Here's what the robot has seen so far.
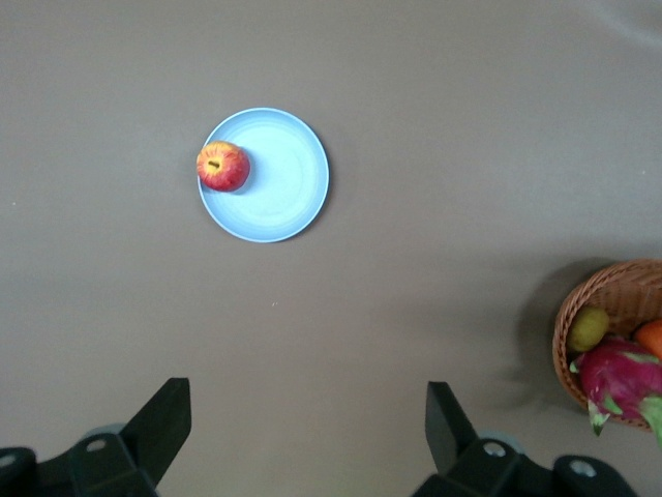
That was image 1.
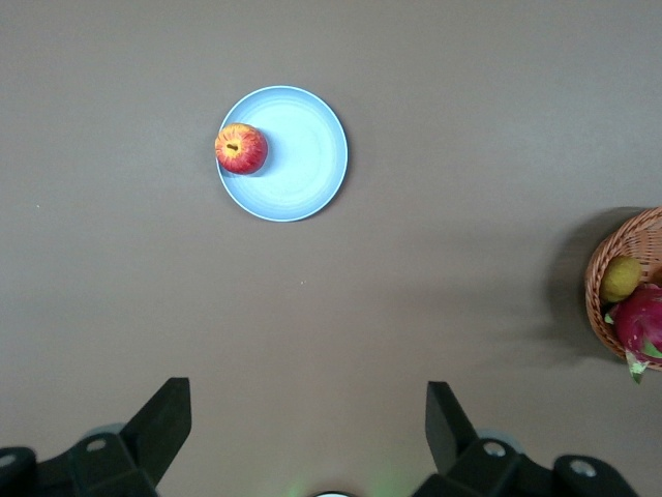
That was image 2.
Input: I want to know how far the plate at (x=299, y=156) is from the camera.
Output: 61.8 centimetres
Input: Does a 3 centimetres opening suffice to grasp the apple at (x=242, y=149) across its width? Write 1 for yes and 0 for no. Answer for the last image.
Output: 0
